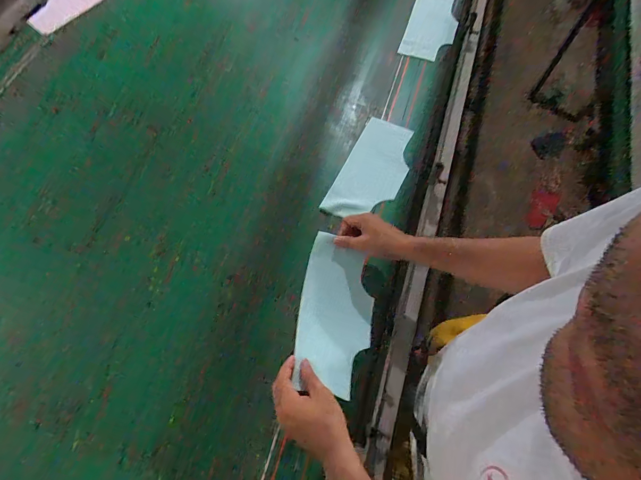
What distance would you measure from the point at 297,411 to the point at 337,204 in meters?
0.422

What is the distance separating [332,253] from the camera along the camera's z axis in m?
0.639

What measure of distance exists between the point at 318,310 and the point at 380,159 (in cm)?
40.8

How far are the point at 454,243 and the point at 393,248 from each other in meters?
0.100

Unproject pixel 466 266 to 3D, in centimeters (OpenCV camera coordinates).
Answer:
(24.4, 4.4, 58.1)

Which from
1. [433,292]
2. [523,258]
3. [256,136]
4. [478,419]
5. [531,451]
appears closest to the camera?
[531,451]

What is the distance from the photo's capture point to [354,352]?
60.5 cm

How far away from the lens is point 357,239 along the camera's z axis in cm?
62.3

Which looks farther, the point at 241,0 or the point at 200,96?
the point at 241,0

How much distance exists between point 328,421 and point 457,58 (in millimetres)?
1045

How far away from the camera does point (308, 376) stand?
52.3 centimetres

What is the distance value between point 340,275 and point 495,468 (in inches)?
15.27

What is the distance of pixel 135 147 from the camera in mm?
945

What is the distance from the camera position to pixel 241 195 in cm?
89.2

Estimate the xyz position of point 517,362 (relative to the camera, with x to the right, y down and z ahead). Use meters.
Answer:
(0.177, 0.110, 0.313)

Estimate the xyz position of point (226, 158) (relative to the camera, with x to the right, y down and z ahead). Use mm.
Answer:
(-235, -203, 868)

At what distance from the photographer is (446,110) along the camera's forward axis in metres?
1.193

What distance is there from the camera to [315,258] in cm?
62.9

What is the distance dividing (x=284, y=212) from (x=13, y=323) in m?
0.763

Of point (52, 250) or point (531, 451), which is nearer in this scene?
point (531, 451)

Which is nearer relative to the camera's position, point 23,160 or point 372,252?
point 372,252

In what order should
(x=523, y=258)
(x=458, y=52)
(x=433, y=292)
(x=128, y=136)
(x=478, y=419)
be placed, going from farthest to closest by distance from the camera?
(x=458, y=52) > (x=128, y=136) > (x=433, y=292) > (x=523, y=258) > (x=478, y=419)

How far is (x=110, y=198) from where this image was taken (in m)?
0.978
